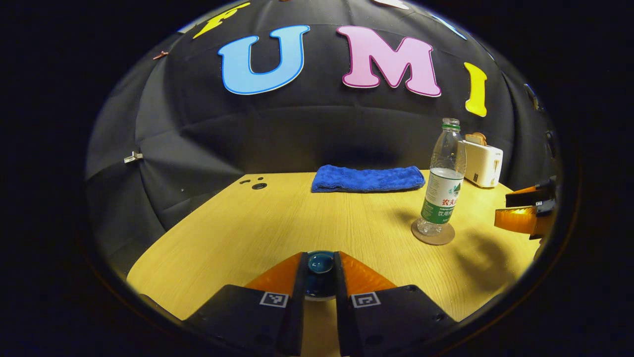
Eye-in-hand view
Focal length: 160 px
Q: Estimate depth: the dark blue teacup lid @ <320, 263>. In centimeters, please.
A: 12.1 centimeters.
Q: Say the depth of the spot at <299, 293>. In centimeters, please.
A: 7.3 centimeters.
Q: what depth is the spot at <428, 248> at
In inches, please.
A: 7.6 inches.
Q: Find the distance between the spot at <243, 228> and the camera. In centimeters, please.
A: 29.6 centimeters.
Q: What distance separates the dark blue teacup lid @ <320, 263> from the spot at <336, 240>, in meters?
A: 0.143 meters.
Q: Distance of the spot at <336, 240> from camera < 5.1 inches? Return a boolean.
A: False
